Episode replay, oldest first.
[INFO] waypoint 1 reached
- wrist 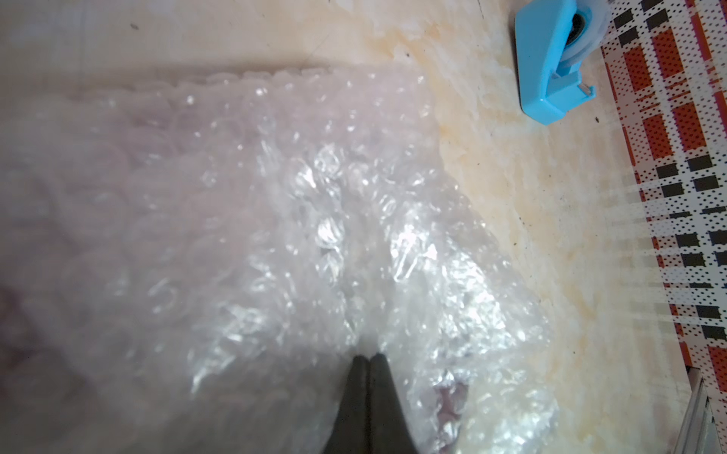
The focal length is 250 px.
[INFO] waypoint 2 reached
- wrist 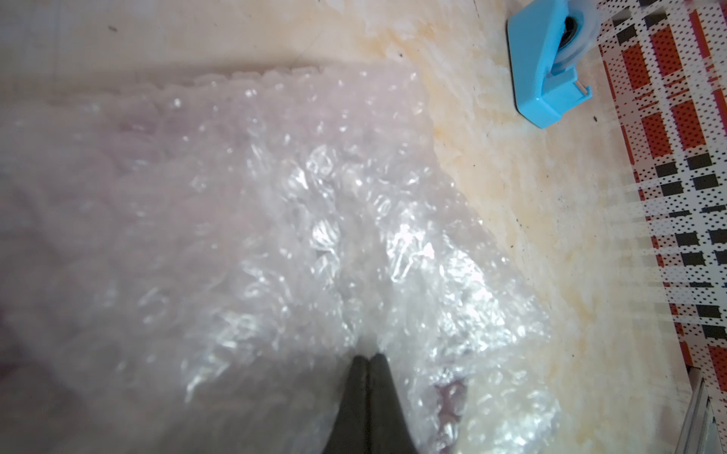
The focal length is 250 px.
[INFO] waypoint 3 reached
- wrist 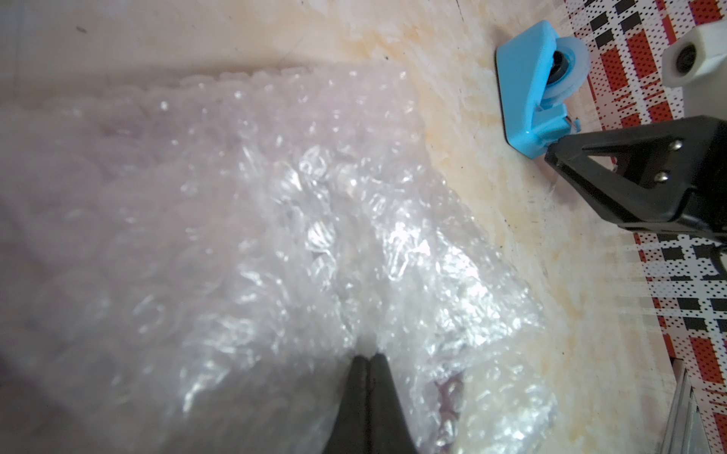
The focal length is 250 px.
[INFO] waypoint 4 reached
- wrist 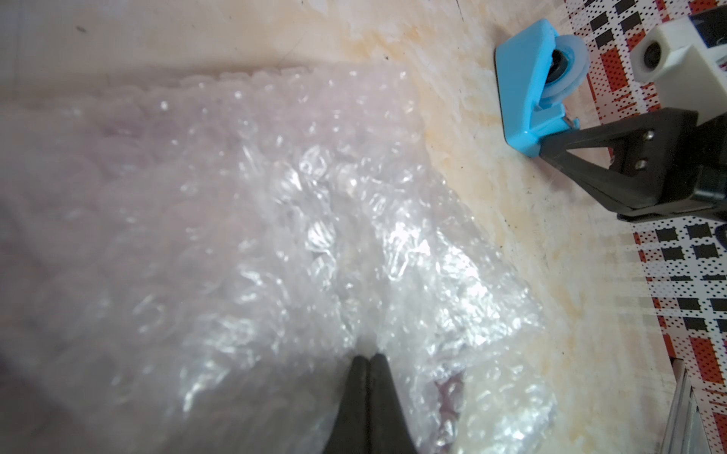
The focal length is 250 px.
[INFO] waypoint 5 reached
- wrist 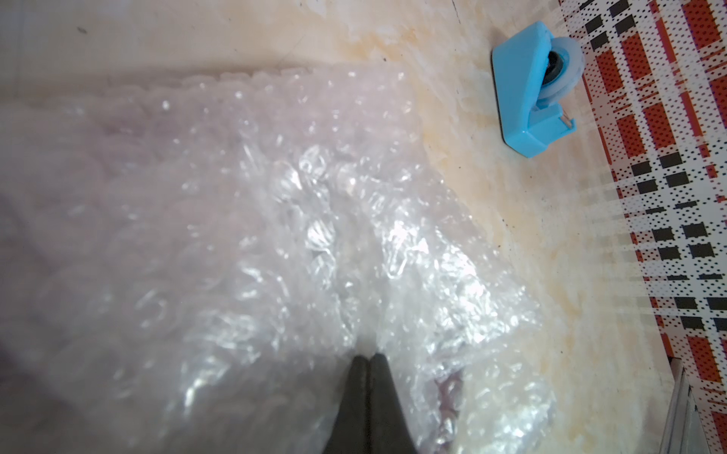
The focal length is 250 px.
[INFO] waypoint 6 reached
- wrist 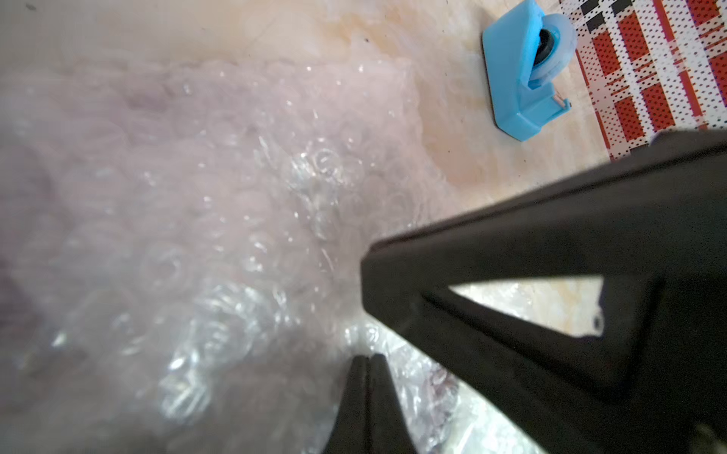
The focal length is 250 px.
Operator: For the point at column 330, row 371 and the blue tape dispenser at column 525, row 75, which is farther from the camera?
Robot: blue tape dispenser at column 525, row 75
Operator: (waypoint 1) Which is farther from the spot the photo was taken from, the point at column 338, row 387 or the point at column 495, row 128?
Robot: point at column 495, row 128
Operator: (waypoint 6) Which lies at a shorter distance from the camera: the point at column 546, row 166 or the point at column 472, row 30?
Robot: point at column 472, row 30
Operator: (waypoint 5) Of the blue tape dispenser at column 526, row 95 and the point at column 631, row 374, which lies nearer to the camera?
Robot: blue tape dispenser at column 526, row 95
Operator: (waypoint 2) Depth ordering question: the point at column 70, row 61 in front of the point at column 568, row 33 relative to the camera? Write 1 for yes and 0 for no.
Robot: 1
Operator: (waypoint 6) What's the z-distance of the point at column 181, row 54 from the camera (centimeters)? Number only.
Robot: 9.1
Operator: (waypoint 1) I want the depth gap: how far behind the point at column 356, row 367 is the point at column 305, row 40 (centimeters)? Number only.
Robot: 3.3
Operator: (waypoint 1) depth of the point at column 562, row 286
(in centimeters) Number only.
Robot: 22.2
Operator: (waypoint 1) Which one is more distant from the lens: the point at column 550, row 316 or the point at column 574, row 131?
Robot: point at column 574, row 131
